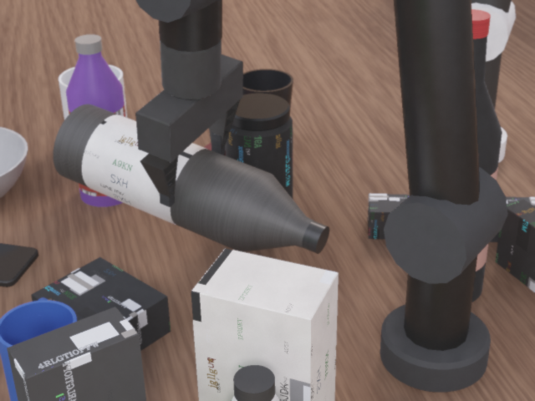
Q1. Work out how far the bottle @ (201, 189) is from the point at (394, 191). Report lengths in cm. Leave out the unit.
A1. 31.7

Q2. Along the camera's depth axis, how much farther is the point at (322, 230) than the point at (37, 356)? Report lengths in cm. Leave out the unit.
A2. 27.7

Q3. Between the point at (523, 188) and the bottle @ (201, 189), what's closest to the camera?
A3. bottle @ (201, 189)

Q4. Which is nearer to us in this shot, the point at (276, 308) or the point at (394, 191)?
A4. point at (276, 308)

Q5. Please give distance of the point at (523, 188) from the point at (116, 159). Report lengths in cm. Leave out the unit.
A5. 51.7

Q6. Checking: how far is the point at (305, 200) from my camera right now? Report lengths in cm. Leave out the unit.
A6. 113.7

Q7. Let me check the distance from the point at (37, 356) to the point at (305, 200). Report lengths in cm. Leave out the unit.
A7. 55.0

